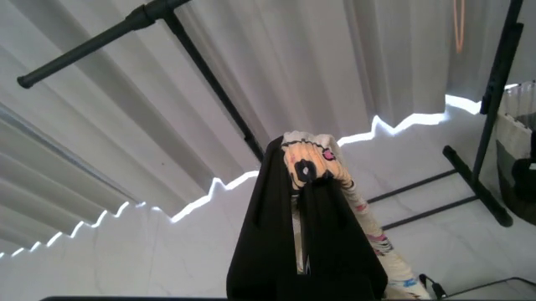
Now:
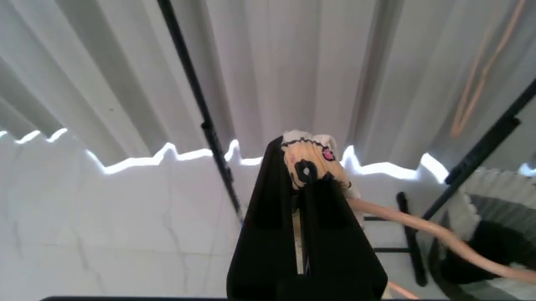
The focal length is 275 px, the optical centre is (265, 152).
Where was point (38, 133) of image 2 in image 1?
[106, 212]
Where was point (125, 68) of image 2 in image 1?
[162, 126]
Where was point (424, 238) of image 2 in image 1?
[488, 179]
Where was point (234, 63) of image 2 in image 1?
[250, 87]
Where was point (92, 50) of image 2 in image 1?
[134, 121]
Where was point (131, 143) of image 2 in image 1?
[186, 189]
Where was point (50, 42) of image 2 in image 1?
[101, 126]
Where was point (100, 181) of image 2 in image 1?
[170, 232]
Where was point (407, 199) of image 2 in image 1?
[454, 150]
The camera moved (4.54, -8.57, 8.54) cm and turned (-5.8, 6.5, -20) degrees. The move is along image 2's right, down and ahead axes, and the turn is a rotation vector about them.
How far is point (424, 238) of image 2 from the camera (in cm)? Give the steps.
In image 1: (488, 179)
Lens distortion: small
Corrected for the turn = (488, 179) rotated by (5.8, -6.5, 20) degrees = (422, 213)
Parallax in y = 213 - 238 = -25 px
Pixels from centre = 213 - 152 = 61 px
Depth = (focal length · move down - pixels from centre · move ahead) / parallax = (275 · (-8.57) - 61 · 8.54) / (-25) = (-2356.75 - 520.94) / (-25) = -2877.69 / (-25) = 115.1 cm
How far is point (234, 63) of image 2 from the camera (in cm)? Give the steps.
In image 1: (250, 87)
Lens distortion: small
Corrected for the turn = (250, 87) rotated by (5.8, -6.5, 20) degrees = (247, 50)
Parallax in x = 247 - 234 = 13 px
Pixels from centre = 247 - 265 = -18 px
Depth = (focal length · move right - pixels from centre · move ahead) / parallax = (275 · 4.54 - (-18) · 8.54) / 13 = (1248.5 - (-153.72)) / 13 = 1402.22 / 13 = 107.9 cm
